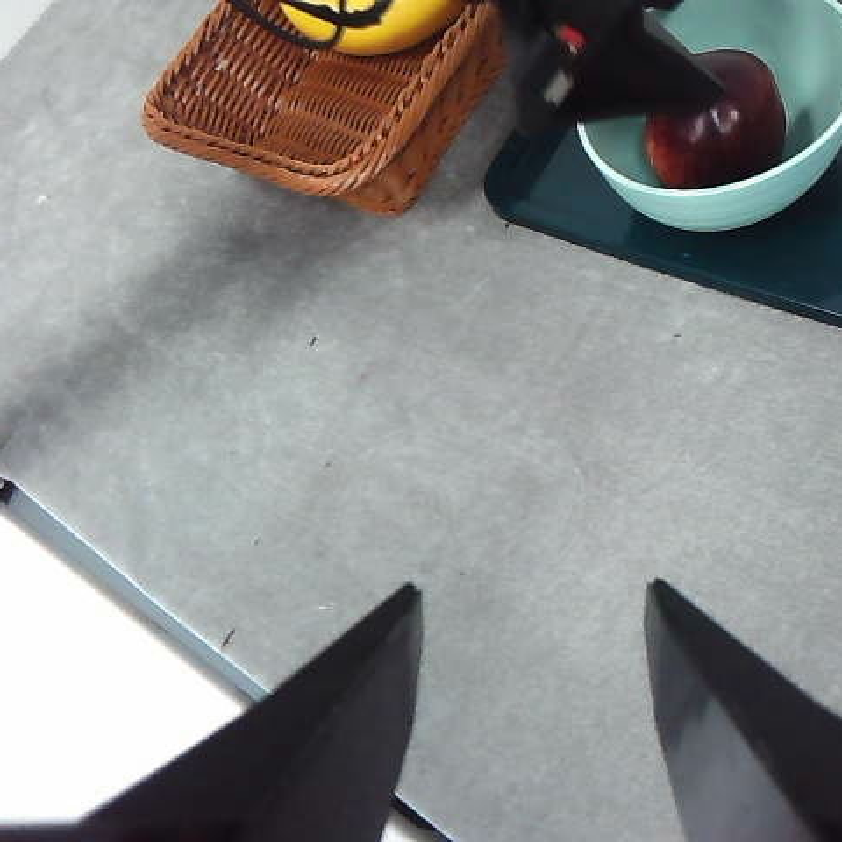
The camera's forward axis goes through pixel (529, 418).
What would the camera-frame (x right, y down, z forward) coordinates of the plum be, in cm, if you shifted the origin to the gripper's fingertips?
(8.0, -15.5, 20.3)
